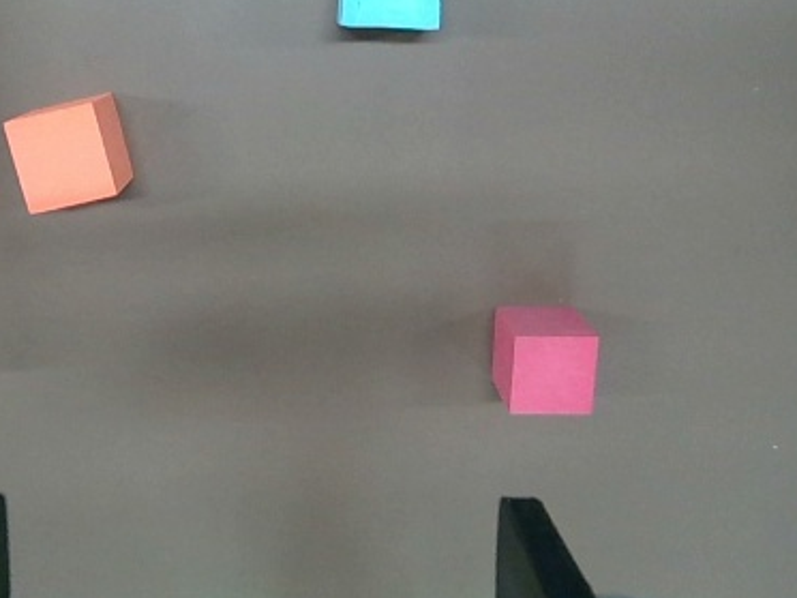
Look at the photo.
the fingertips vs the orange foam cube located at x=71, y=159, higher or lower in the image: lower
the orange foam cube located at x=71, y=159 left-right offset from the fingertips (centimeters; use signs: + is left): +14.3
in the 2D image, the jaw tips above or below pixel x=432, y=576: above
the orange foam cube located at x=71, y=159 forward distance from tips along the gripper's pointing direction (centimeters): 37.7
